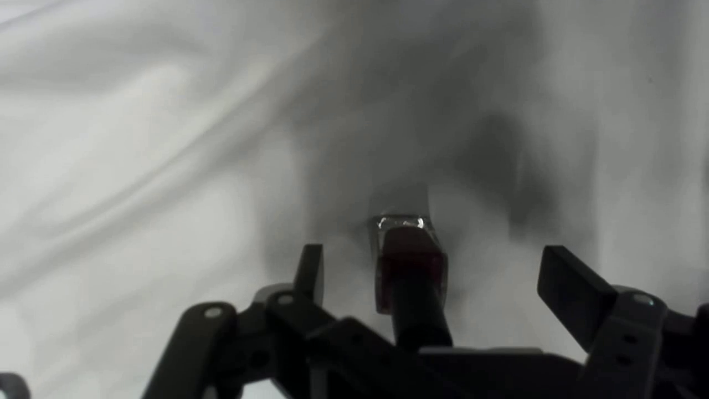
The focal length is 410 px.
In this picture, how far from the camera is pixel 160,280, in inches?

About 7.9 in

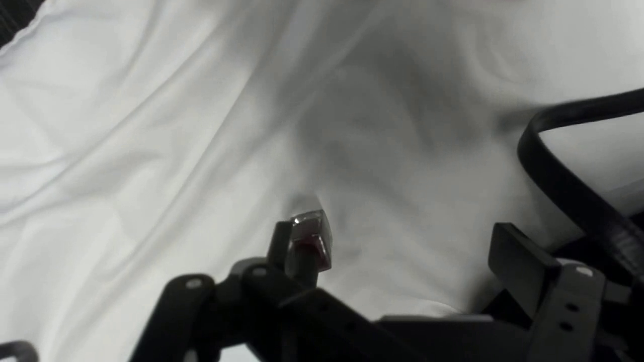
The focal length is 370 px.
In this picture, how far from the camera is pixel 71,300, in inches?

About 11.9 in

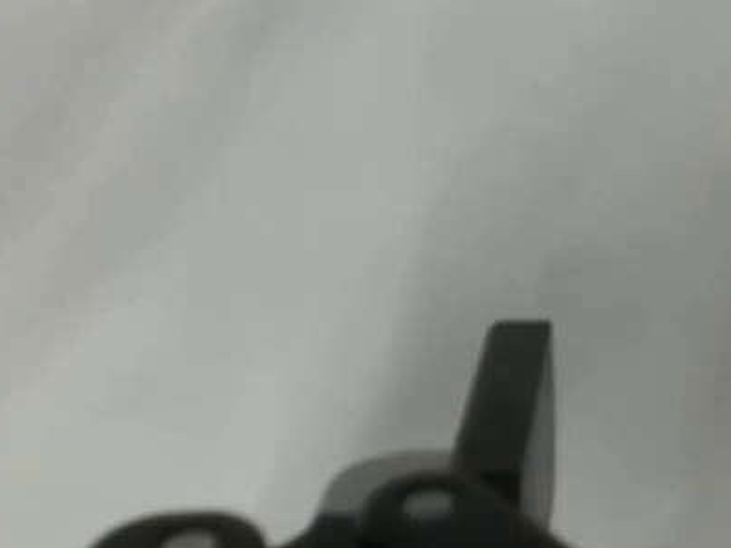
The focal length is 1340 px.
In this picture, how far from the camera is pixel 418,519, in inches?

About 4.6 in

